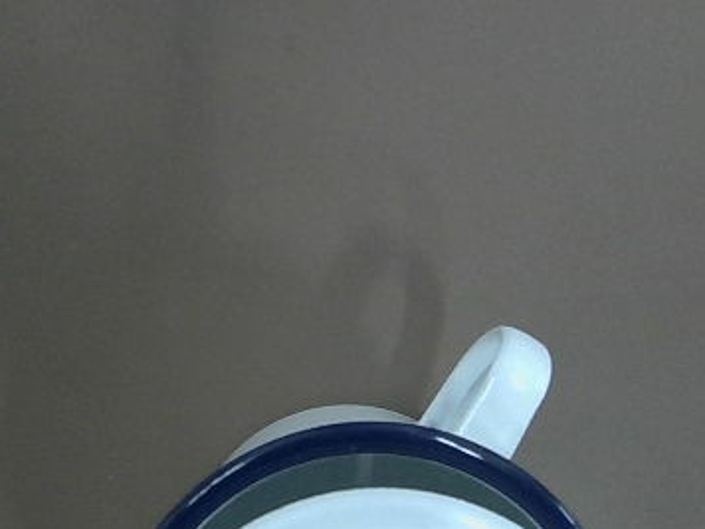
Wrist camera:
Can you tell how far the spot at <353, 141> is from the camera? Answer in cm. 28.9
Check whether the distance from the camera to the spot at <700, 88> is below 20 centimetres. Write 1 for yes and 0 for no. 0
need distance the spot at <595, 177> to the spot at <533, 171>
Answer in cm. 1.9
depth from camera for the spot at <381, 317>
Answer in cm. 28.7
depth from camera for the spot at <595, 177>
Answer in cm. 29.3
